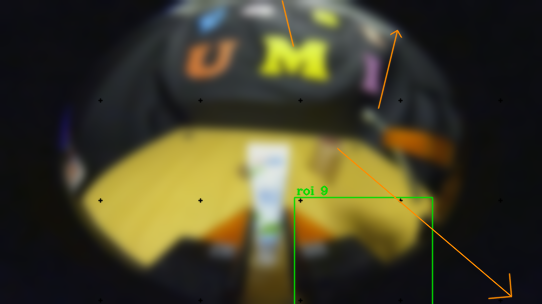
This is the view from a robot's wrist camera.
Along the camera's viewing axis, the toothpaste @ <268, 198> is 11.8 cm out.
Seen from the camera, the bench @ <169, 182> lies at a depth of 24.4 cm.
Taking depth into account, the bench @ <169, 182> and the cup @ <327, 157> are 37.8 cm apart.
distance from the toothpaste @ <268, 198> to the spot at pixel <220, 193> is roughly 16.5 cm
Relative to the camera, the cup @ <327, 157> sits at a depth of 30.3 cm.
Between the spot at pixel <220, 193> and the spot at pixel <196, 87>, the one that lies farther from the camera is the spot at pixel <196, 87>.
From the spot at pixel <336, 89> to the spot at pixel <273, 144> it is 66.3 cm.
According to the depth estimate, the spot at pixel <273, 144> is 11.3 cm from the camera.
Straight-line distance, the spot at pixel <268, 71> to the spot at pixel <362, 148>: 64.0 cm.
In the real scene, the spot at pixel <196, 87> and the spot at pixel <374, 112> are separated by 97.7 cm, point to point.
